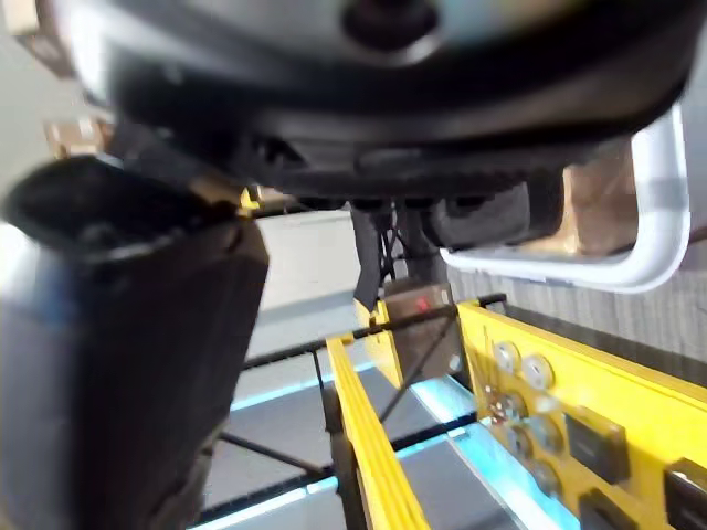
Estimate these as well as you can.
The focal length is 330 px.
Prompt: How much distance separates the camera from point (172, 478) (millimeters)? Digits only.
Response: 64

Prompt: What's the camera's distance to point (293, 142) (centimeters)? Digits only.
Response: 5.5

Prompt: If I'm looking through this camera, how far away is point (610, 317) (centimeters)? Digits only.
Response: 87.0

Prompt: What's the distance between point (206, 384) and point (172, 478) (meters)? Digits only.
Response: 0.020

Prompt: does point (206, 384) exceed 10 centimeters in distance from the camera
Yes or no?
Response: No

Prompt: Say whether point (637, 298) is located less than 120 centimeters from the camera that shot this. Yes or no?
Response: Yes

